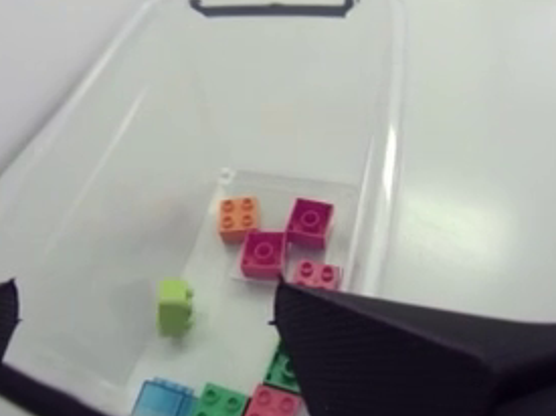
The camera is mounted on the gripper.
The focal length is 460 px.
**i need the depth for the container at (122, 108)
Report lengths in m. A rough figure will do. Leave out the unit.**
0.28

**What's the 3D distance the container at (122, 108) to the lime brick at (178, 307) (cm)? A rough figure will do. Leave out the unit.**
15

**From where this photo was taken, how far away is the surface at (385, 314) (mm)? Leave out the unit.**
77

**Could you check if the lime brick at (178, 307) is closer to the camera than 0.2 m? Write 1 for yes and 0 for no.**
0

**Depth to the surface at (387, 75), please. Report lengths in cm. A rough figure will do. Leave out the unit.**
22

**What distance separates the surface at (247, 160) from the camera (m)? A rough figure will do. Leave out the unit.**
0.43

